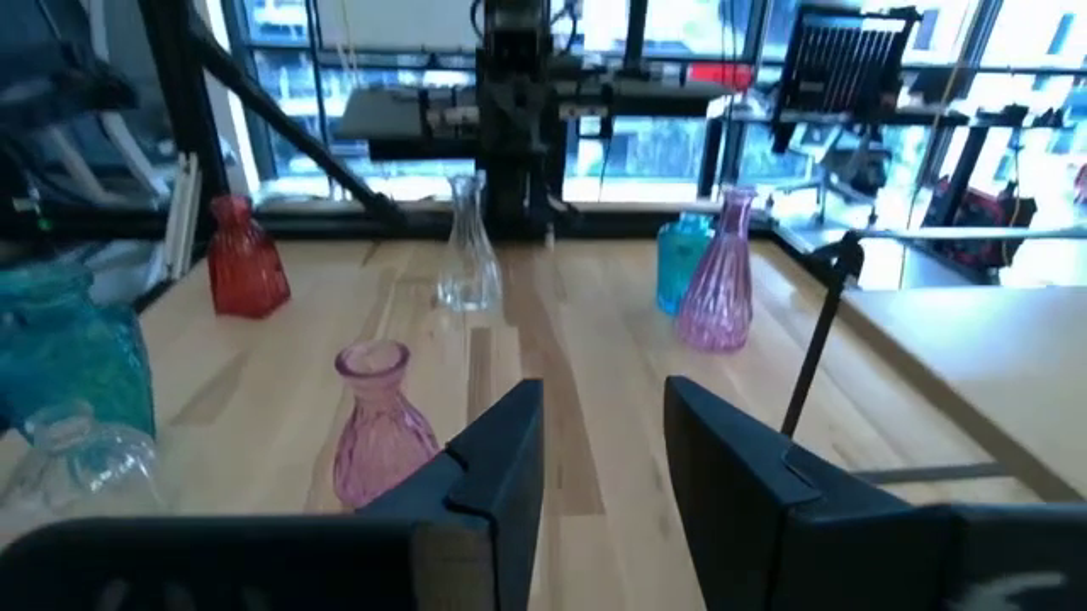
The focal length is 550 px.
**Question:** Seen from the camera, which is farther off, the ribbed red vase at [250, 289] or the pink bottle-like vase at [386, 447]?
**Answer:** The ribbed red vase is deeper.

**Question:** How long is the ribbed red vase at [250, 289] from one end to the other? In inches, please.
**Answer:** Best guess, 4.2 in.

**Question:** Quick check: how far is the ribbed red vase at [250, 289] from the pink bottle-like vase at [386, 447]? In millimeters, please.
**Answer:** About 316 mm, straight-line.

